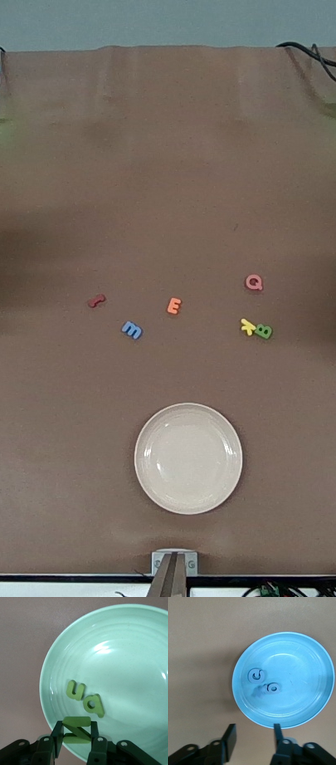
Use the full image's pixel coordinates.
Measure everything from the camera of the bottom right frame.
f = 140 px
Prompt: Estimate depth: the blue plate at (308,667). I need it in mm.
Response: 262

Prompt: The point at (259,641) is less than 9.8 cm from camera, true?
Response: no

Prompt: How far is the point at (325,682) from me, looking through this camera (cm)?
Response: 26.0

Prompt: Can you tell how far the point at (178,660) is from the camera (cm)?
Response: 27.1

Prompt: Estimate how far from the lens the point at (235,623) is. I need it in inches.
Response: 9.7

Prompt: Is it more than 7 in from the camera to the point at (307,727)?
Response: yes

